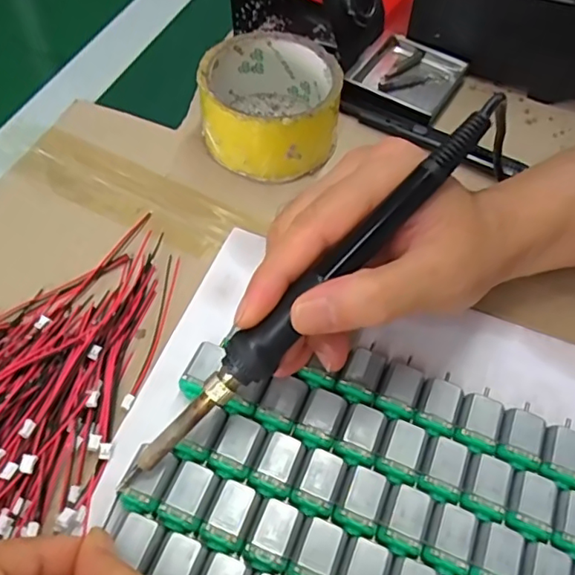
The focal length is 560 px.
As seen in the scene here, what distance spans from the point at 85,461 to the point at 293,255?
0.131 m

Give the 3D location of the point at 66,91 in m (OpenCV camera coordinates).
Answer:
(-0.151, -0.135, 0.386)

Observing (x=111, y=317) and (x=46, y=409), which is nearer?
(x=46, y=409)

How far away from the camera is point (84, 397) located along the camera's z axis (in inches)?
10.23

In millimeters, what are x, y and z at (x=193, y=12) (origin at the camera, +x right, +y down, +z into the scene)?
(-95, -278, 568)

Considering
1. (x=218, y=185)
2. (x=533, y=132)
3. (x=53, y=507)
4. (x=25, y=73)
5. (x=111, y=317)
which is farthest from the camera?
(x=25, y=73)

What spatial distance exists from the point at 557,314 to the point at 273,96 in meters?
0.230

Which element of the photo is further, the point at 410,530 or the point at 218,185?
the point at 218,185

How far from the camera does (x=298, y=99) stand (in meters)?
0.385

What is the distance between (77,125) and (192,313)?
16.4 cm

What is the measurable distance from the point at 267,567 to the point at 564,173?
23.3 centimetres

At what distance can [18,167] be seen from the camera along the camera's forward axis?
0.346 metres

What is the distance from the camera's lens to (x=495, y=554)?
228 mm

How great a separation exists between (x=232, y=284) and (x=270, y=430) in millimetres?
87

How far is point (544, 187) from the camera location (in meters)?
0.281

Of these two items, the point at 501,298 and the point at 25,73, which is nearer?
the point at 501,298

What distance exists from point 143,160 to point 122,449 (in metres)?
0.181

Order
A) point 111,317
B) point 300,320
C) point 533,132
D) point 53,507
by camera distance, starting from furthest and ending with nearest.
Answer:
point 533,132 → point 111,317 → point 53,507 → point 300,320

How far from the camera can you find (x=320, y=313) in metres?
0.212

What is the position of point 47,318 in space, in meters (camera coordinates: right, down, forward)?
(-0.121, 0.016, 0.286)

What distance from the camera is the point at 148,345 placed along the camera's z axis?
11.30 inches

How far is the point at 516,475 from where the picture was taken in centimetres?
24.8

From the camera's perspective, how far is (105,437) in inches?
10.02
